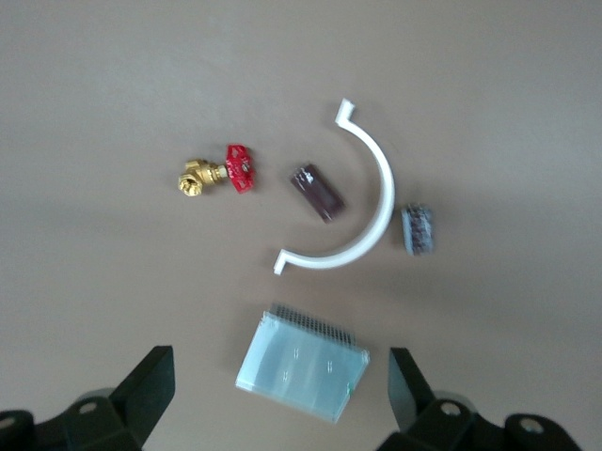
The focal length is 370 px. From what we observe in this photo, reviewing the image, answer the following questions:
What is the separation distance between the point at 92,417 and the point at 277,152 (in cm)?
33.1

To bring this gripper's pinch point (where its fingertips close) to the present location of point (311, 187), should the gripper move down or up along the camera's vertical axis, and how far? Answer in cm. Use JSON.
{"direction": "up", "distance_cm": 10.8}

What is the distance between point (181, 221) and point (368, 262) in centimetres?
22.2

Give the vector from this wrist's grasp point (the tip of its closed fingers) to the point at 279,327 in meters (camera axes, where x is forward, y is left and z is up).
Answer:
(0.242, 0.017, -0.047)

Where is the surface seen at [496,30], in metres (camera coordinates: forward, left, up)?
(0.366, -0.195, 0.202)

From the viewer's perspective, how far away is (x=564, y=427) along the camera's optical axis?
465 mm

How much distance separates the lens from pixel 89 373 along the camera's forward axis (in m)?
0.469

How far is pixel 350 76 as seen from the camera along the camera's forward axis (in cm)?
38.0

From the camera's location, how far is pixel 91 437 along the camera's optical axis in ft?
0.290

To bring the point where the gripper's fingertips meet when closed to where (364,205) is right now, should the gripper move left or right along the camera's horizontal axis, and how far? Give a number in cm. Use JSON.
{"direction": "right", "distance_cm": 7.8}

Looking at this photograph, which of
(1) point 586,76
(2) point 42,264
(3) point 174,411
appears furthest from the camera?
(3) point 174,411

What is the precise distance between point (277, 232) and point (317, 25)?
22.2 centimetres

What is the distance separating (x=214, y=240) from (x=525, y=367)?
0.411 m

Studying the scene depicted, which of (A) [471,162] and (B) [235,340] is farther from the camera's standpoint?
(B) [235,340]

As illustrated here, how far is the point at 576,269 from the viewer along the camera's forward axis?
0.418 meters

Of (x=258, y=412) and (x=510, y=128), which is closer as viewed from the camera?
(x=510, y=128)

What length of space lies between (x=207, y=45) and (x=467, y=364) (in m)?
0.475

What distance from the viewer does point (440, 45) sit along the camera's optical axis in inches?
14.58

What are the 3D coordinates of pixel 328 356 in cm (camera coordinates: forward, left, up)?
(41.2, -2.8, -14.4)

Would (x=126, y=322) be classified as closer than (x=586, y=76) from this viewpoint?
No

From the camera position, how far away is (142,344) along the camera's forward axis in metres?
0.457

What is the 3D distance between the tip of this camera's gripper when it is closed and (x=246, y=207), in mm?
271

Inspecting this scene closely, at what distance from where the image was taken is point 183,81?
38.6cm

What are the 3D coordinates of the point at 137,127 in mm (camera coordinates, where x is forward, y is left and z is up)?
(398, 182, 112)

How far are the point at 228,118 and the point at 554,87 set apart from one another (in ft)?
1.129

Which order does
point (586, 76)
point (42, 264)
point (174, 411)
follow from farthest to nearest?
point (174, 411), point (42, 264), point (586, 76)

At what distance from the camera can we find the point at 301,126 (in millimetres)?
393
